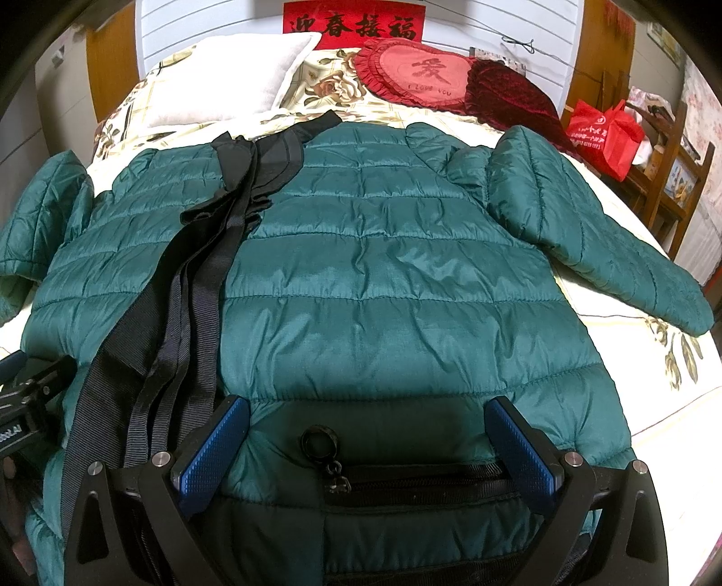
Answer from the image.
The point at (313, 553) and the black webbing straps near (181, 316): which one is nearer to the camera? The point at (313, 553)
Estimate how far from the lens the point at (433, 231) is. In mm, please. 165 mm
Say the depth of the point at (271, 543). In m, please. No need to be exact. 0.06 m
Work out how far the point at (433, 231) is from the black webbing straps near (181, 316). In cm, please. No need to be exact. 15 cm
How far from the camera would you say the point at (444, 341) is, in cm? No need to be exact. 12 cm
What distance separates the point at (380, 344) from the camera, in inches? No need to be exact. 4 in
